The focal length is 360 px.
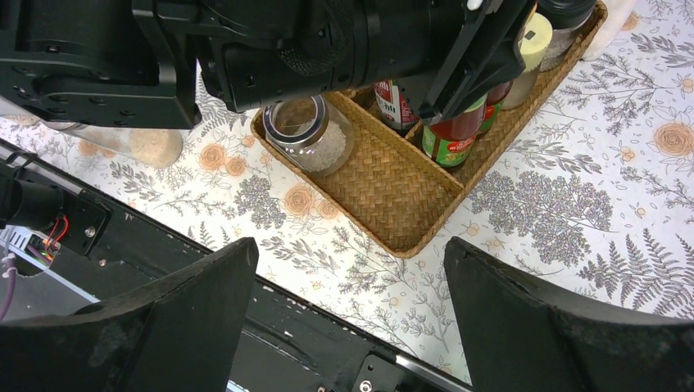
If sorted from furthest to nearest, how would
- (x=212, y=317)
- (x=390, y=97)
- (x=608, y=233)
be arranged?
(x=608, y=233), (x=390, y=97), (x=212, y=317)

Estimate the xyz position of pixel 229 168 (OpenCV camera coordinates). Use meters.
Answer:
(-0.162, -0.038, 0.491)

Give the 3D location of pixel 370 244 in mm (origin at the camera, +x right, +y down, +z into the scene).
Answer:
(29, 59, 431)

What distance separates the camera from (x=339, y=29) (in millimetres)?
154

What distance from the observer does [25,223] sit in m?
0.480

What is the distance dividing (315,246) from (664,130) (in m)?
0.425

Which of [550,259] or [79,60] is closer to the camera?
[79,60]

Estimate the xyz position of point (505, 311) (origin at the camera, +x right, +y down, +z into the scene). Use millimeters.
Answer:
(41, 30, 90)

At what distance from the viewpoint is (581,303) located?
0.078m

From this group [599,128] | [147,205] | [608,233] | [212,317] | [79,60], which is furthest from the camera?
[147,205]

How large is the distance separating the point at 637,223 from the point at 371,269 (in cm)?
29.7

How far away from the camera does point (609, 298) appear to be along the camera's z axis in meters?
0.369

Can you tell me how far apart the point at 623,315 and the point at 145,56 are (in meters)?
0.176

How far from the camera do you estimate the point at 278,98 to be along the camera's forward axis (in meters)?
0.172

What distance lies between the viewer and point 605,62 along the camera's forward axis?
423 millimetres

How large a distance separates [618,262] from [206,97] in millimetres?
565

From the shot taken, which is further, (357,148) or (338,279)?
(357,148)

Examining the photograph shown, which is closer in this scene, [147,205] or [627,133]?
[627,133]

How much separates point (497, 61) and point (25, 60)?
0.756ft

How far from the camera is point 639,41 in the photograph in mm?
421

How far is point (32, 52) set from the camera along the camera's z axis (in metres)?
0.127

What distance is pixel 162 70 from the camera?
0.144 metres

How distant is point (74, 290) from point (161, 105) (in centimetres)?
49.2
